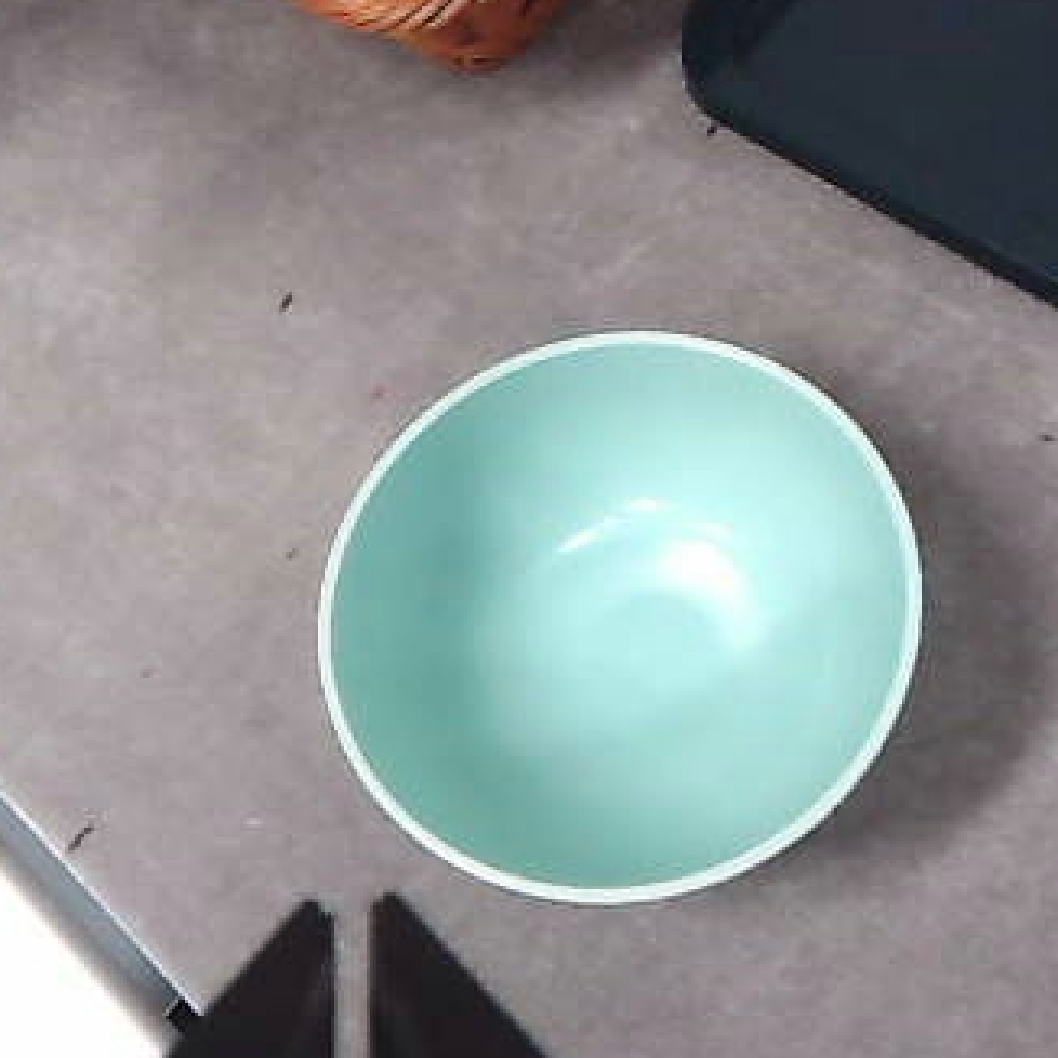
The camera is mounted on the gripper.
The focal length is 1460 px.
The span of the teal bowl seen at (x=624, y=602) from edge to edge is 115 mm.
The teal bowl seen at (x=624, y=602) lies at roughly 346 mm from the camera.
